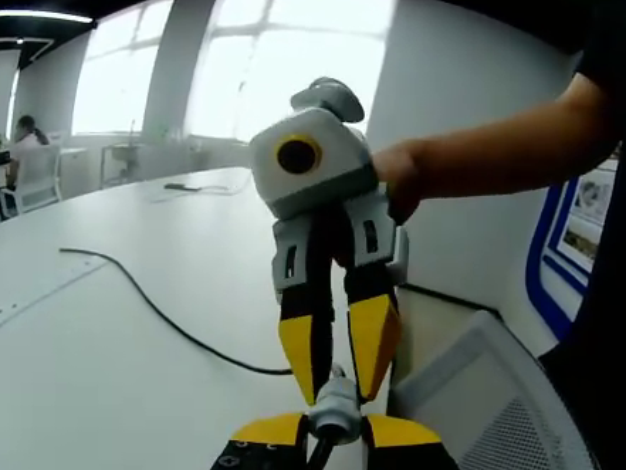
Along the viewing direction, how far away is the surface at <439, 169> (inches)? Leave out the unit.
12.0

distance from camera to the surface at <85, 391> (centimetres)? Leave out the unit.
24.1

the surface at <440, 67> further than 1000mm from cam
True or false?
True

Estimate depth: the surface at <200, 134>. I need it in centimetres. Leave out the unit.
297.8

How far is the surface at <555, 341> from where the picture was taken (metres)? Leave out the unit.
1.340

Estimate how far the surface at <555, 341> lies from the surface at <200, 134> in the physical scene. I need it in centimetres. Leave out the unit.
362.0

